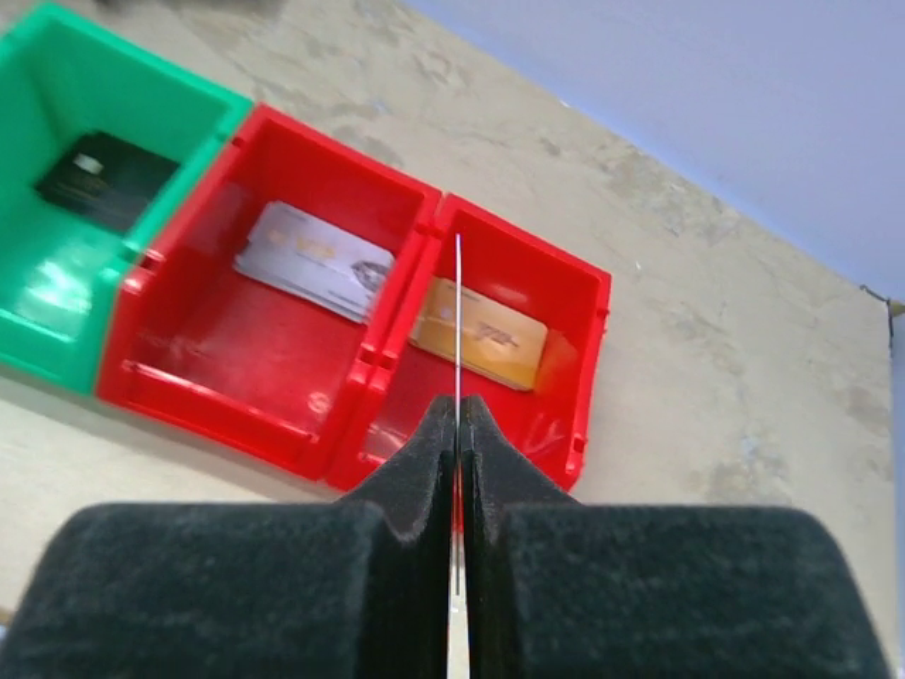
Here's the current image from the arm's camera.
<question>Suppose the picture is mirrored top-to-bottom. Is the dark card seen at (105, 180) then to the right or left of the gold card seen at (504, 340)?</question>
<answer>Left</answer>
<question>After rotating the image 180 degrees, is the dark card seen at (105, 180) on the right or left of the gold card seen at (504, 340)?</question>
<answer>Right</answer>
